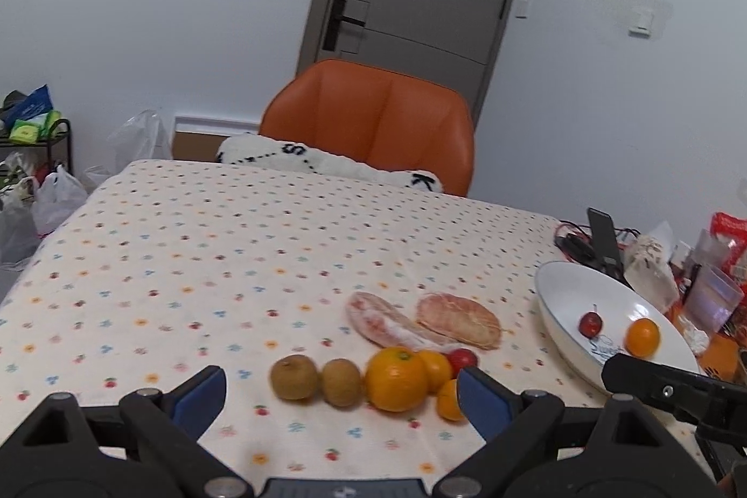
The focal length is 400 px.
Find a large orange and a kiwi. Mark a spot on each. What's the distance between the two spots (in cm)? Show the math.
Large orange: pixel (396, 376), depth ≈ 21.4 cm
Kiwi: pixel (294, 378), depth ≈ 20.9 cm
Difference across the image ≈ 5.5 cm
Depth difference = 21.4 - 20.9 = 0.5 cm
Total distance = sqrt(difference across the image^2 + depth difference^2) = sqrt(5.5^2 + 0.5^2) = 5.5 cm
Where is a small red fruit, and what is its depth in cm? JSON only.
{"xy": [462, 357], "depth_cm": 25.1}
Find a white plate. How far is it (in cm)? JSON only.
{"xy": [567, 288], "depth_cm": 37.4}
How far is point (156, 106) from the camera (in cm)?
147.6
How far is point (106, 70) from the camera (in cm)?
132.6
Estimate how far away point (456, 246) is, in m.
0.444
